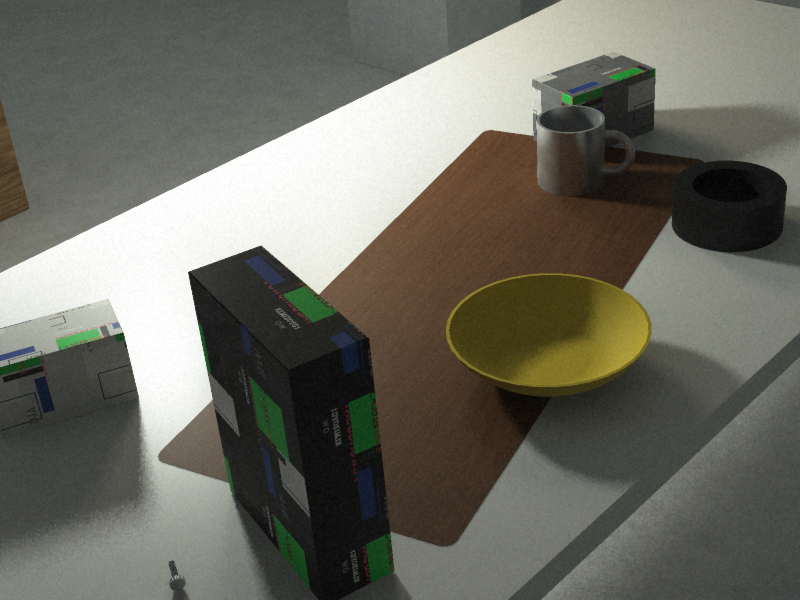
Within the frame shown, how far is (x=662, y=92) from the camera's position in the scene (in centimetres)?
163.6

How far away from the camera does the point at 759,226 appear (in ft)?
4.169

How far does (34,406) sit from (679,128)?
85.4 centimetres

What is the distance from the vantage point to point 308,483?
847 millimetres

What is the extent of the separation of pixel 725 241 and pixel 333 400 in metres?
0.602

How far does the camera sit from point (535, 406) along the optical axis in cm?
109.0

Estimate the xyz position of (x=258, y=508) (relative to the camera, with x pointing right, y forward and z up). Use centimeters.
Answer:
(-11.0, 96.9, -16.2)

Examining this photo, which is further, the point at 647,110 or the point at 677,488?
the point at 677,488

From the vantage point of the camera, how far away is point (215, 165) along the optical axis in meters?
3.209

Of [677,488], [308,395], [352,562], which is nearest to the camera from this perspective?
[308,395]

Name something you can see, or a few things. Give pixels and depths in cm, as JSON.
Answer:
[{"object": "bolt", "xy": [176, 579], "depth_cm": 92.9}, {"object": "mug", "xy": [576, 152], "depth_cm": 138.4}]

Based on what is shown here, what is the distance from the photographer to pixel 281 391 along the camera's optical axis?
82.1 centimetres

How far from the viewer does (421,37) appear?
11.478ft

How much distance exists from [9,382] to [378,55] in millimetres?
2702

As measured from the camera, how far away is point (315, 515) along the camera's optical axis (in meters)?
0.864

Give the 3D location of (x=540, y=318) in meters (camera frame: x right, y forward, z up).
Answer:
(0.134, 1.189, -0.018)

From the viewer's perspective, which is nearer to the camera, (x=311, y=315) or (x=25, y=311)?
(x=311, y=315)

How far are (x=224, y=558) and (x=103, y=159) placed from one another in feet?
8.158
